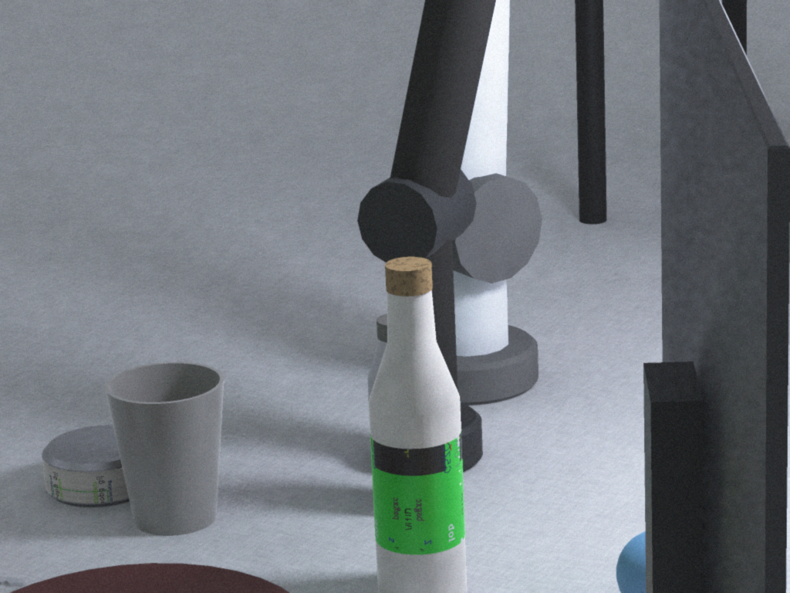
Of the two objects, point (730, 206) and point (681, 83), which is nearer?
point (730, 206)

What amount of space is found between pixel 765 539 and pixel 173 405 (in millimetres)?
825

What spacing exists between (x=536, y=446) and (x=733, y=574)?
811 mm

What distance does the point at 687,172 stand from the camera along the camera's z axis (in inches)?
47.48

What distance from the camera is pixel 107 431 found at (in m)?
1.804

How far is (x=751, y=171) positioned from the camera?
0.896 meters

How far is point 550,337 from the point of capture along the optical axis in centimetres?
206.5

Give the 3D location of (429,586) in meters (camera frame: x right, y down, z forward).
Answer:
(0.023, 0.191, 1.562)

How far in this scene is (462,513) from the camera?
1.568 meters

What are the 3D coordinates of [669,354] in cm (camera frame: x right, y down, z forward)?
(16.1, 3.4, 138.8)

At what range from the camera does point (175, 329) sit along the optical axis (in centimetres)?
213.1

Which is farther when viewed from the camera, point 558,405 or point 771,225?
point 558,405

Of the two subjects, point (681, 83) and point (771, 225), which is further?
point (681, 83)

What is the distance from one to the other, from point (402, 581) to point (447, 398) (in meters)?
0.129

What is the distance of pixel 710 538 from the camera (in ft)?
3.724

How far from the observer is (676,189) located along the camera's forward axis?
1291 mm

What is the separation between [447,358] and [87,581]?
339 mm
